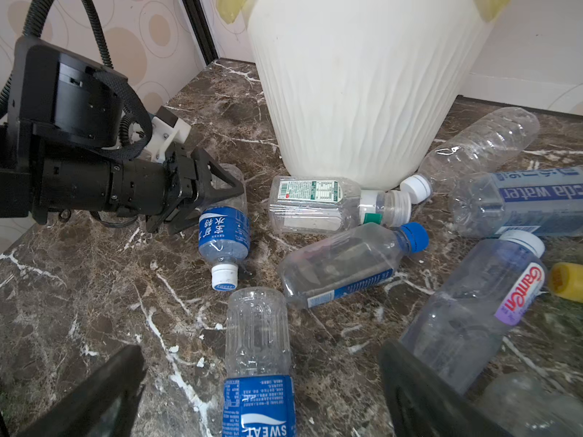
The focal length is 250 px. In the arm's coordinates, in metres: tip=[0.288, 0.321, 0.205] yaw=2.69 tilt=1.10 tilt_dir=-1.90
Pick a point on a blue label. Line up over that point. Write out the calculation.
Blue label: pixel (258, 398)
Going straight down, the gripper lands at: (303, 384)
Error right in the image ≈ -0.031 m
Error up in the image ≈ -0.011 m
Image right, in the arm's axes = (cos(yaw), sin(yaw)) = (cos(2.69), sin(2.69)) = (-0.900, 0.436)
Image up, in the arm's axes = (-sin(yaw), cos(yaw)) = (-0.436, -0.900)
Move = error right × image right + error up × image up = -0.031 × (-0.900, 0.436) + (-0.011) × (-0.436, -0.900) = (0.033, -0.004) m
Target = tip + move = (0.288, 0.321) + (0.033, -0.004) = (0.321, 0.317) m
Length of the move = √(0.033² + (-0.004)²) = 0.033 m
Already lined up (within 0.02 m)? 0.033 ≥ 0.02, so no
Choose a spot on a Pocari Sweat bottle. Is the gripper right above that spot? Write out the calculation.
Pocari Sweat bottle: pixel (224, 223)
Going straight down, the gripper lands at: (303, 384)
Error right in the image ≈ -0.068 m
Error up in the image ≈ 0.144 m
Image right, in the arm's axes = (cos(yaw), sin(yaw)) = (cos(2.69), sin(2.69)) = (-0.900, 0.436)
Image up, in the arm's axes = (-sin(yaw), cos(yaw)) = (-0.436, -0.900)
Move = error right × image right + error up × image up = -0.068 × (-0.900, 0.436) + 0.144 × (-0.436, -0.900) = (-0.002, -0.159) m
Target = tip + move = (0.288, 0.321) + (-0.002, -0.159) = (0.286, 0.162) m
Length of the move = √((-0.002)² + (-0.159)²) = 0.159 m
Lined up (within 0.02 m)? 0.159 ≥ 0.02, so no
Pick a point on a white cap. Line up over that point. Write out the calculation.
White cap: pixel (528, 240)
Going straight down, the gripper lands at: (303, 384)
Error right in the image ≈ 0.227 m
Error up in the image ≈ 0.101 m
Image right, in the arm's axes = (cos(yaw), sin(yaw)) = (cos(2.69), sin(2.69)) = (-0.900, 0.436)
Image up, in the arm's axes = (-sin(yaw), cos(yaw)) = (-0.436, -0.900)
Move = error right × image right + error up × image up = 0.227 × (-0.900, 0.436) + 0.101 × (-0.436, -0.900) = (-0.248, 0.008) m
Target = tip + move = (0.288, 0.321) + (-0.248, 0.008) = (0.040, 0.329) m
Length of the move = √((-0.248)² + 0.008²) = 0.248 m
Already lined up (within 0.02 m)? 0.248 ≥ 0.02, so no
